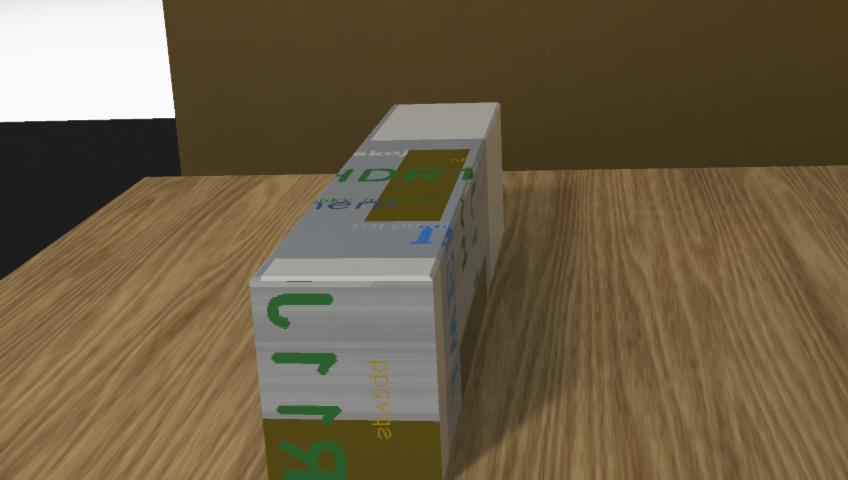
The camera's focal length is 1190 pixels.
Tell which is farther away: pixel <255, 396> or the box @ <382, 301>.
A: the box @ <382, 301> B: pixel <255, 396>
B: pixel <255, 396>
Estimate the camera's range to pixel <411, 414>.
A: 7.9 cm B: 13.9 cm C: 24.6 cm D: 43.4 cm
C: 24.6 cm
I'd like the distance from the camera to pixel <397, 361>.
A: 49.5 cm B: 24.3 cm
B: 24.3 cm
Which has the larger depth value, pixel <453, 282> or pixel <589, 18>?
A: pixel <589, 18> B: pixel <453, 282>
A: pixel <589, 18>
